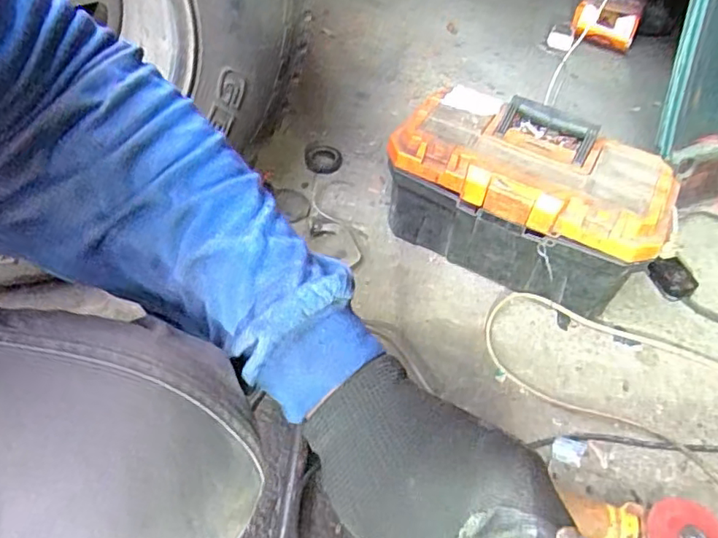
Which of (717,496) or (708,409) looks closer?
(717,496)

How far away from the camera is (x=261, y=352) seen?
0.895ft

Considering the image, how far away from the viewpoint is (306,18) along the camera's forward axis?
2.489 ft

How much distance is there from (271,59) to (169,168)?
462 millimetres

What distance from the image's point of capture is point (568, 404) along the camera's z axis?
29.56 inches

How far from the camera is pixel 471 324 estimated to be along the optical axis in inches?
32.77

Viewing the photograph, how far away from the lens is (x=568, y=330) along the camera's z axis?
2.777 ft

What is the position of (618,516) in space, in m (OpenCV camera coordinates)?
(0.274, 0.262, 0.600)

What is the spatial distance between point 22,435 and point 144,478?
46 millimetres

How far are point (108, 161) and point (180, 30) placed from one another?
445 mm

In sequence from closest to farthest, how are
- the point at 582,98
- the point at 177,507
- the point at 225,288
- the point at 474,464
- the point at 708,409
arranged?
1. the point at 177,507
2. the point at 474,464
3. the point at 225,288
4. the point at 708,409
5. the point at 582,98

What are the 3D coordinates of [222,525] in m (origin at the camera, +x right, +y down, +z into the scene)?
(-0.057, 0.107, 0.236)

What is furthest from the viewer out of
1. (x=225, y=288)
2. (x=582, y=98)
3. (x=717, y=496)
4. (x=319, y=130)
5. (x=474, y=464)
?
(x=582, y=98)

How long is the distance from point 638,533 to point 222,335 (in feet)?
1.69

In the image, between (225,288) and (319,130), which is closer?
(225,288)

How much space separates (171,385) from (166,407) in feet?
0.03

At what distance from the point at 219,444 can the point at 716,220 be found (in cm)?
109.9

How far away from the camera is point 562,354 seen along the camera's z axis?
818 mm

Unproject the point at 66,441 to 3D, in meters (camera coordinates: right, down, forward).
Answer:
(-0.105, 0.062, 0.205)

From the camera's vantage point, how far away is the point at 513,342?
32.42 inches

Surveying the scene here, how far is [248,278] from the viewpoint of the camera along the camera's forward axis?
11.16 inches

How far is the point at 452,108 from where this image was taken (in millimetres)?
854

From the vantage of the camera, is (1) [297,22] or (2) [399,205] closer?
(1) [297,22]
